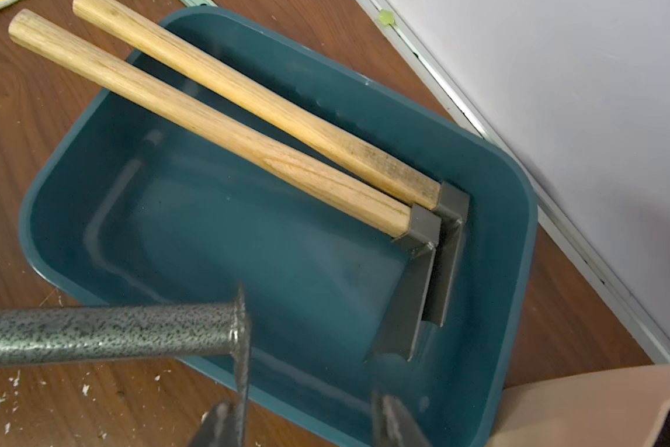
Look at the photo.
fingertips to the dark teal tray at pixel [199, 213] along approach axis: 25.5 cm
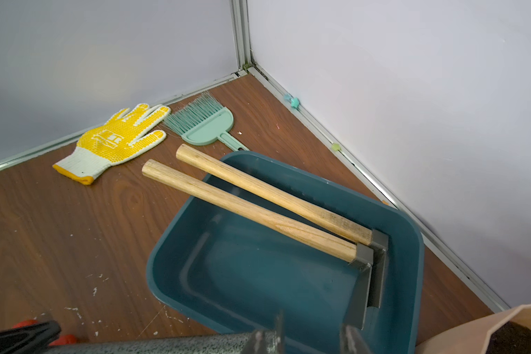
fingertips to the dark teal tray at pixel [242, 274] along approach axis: 23.2 cm
